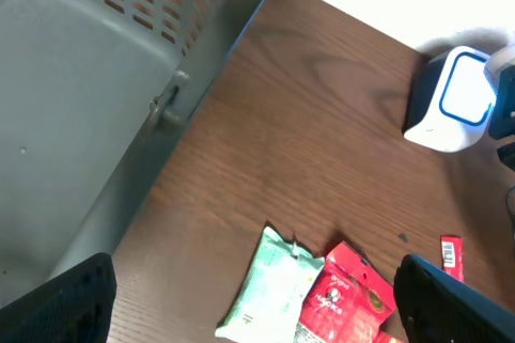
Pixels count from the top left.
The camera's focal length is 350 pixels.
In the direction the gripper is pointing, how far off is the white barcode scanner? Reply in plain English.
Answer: The forward offset of the white barcode scanner from the gripper's fingertips along the gripper's pointing direction is 14.2 in.
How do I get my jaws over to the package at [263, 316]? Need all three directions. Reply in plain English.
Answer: To bring the fingertips to the package at [263, 316], the gripper must move 0.5 in right, 10.2 in down and 7.5 in forward.
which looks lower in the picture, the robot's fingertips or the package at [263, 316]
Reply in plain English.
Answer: The package at [263, 316] is lower in the picture.
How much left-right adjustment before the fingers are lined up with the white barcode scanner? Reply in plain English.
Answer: Measured left/right from the fingertips, the white barcode scanner sits 10.2 in right.
